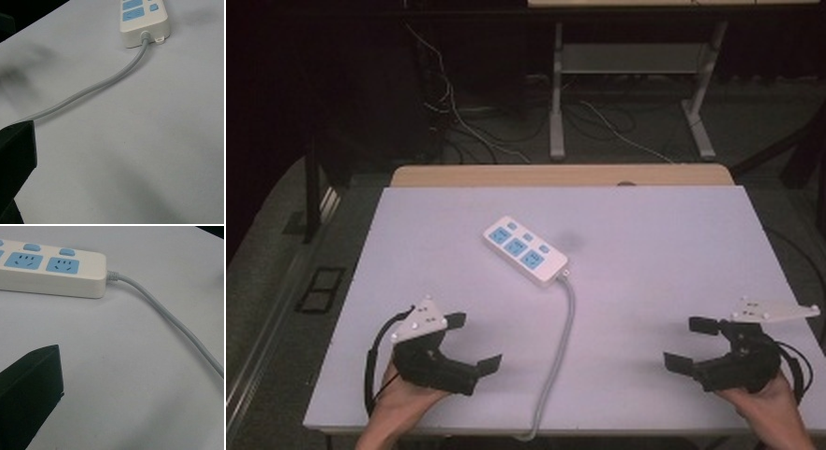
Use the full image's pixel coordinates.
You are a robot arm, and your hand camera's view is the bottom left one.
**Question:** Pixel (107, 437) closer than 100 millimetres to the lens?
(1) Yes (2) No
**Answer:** (2) No

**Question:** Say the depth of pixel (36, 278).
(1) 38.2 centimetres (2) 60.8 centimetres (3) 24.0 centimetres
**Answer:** (3) 24.0 centimetres

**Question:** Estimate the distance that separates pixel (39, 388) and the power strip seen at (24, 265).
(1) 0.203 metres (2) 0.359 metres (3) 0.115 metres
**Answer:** (1) 0.203 metres

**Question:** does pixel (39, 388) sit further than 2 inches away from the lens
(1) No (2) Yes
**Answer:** (2) Yes

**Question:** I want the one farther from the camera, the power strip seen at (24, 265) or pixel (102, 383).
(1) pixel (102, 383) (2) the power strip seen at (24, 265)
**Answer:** (2) the power strip seen at (24, 265)

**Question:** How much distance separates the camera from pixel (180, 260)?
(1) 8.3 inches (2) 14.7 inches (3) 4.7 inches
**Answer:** (2) 14.7 inches

